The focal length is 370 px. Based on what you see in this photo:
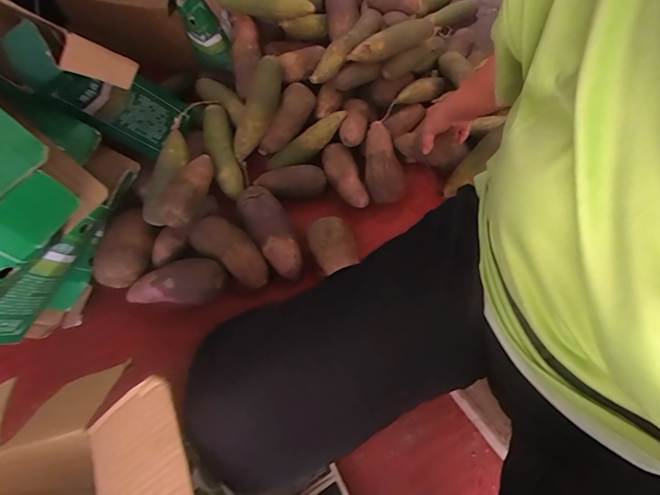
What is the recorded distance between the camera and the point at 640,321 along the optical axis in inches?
7.30

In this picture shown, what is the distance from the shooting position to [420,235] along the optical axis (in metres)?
0.370

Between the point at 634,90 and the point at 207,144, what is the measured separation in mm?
773

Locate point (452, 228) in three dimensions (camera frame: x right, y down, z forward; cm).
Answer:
(12.3, -1.9, 36.1)

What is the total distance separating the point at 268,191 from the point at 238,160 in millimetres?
123

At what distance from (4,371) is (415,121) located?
92.1cm

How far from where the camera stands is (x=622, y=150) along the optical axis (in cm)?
18.1

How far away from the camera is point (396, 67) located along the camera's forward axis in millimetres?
801

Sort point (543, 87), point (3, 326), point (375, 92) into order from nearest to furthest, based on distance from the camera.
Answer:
point (543, 87), point (3, 326), point (375, 92)

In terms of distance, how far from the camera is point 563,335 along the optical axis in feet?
0.820

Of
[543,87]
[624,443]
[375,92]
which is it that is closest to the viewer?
[543,87]

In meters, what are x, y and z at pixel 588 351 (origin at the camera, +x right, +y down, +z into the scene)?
(0.167, 0.066, 0.234)

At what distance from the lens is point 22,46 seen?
0.567 m

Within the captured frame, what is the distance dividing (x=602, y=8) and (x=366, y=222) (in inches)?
23.53

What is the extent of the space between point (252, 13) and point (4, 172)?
1.876ft

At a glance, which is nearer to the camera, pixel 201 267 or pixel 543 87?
pixel 543 87

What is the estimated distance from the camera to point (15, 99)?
548mm

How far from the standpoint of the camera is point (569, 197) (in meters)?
0.214

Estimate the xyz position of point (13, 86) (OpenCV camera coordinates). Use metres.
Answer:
(-0.457, -0.235, 0.552)

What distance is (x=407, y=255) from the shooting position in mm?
349

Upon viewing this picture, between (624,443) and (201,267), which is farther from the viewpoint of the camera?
(201,267)

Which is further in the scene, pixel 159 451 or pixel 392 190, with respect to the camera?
pixel 392 190

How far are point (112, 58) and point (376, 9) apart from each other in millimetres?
550
